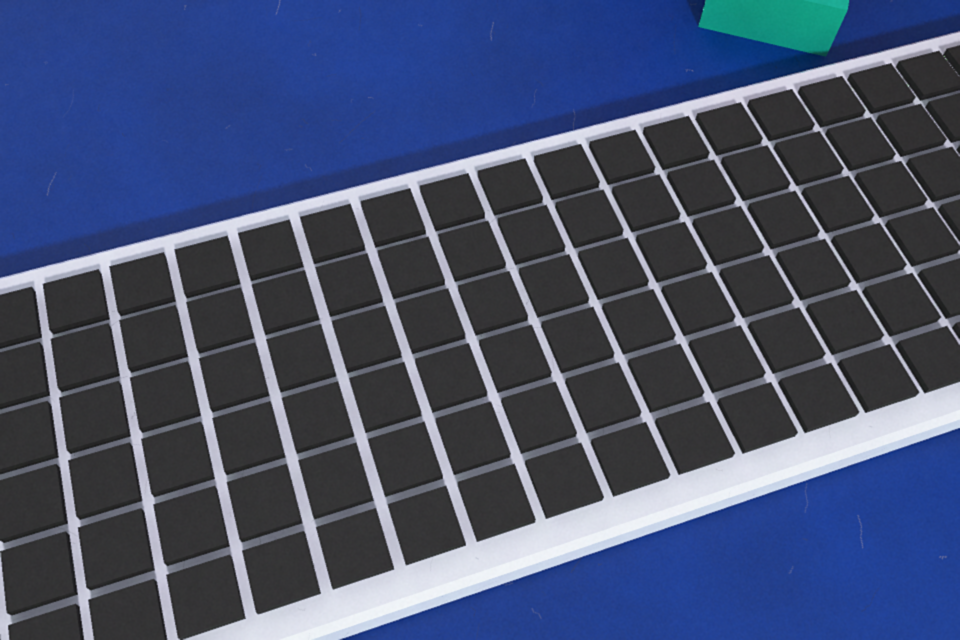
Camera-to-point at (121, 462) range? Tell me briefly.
Estimated at 252 millimeters.
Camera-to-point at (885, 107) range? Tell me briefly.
Estimated at 319 millimeters.
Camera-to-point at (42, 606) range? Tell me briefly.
Estimated at 236 millimeters.
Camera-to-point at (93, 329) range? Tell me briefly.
Estimated at 271 millimeters.
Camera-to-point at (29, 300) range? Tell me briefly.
Estimated at 275 millimeters.
